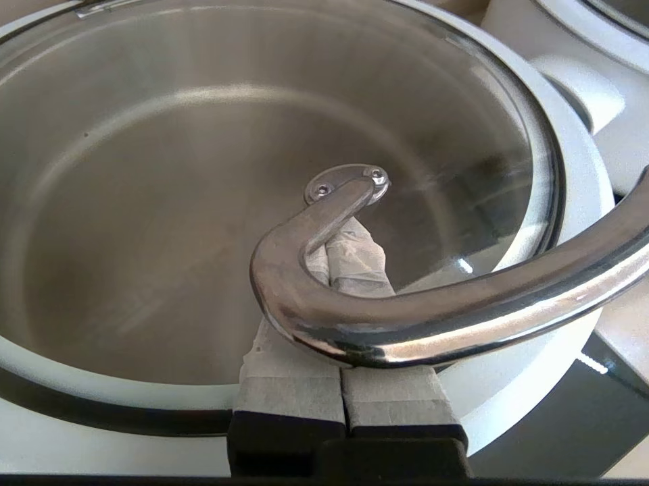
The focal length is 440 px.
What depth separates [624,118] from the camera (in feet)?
1.142

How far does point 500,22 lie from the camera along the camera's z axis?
403mm

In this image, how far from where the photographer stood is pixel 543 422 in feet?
0.974

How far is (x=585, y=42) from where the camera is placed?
0.340 m

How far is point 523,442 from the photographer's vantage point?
0.938ft

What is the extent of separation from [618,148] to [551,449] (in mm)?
235

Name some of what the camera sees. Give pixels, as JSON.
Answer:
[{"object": "steel handle", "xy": [461, 297]}]

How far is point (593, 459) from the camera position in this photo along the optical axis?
11.41 inches

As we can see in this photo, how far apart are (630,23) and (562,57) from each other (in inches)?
1.66

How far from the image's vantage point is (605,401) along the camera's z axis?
12.29 inches

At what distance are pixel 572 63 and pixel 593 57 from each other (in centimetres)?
1.3

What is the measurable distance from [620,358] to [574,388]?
4.8cm

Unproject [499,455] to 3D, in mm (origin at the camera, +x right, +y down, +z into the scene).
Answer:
(106, 131, 277)

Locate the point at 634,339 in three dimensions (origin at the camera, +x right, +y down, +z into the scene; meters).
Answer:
(0.227, 0.072, 0.343)

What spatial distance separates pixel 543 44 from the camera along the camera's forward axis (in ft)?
1.209
